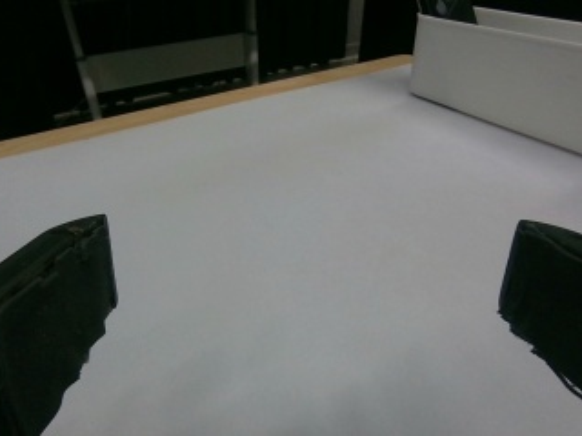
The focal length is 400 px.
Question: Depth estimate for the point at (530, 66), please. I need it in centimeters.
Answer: About 38.9 centimeters.

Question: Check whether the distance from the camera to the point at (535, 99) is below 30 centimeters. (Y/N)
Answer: N

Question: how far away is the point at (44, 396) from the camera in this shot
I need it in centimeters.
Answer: That's 6.1 centimeters.

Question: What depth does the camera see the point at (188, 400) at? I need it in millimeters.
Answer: Somewhere near 184 millimeters.

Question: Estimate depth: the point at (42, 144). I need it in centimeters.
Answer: The point at (42, 144) sits about 43.4 centimeters away.

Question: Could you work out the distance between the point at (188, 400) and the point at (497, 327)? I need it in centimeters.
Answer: Around 16.9 centimeters, point to point.

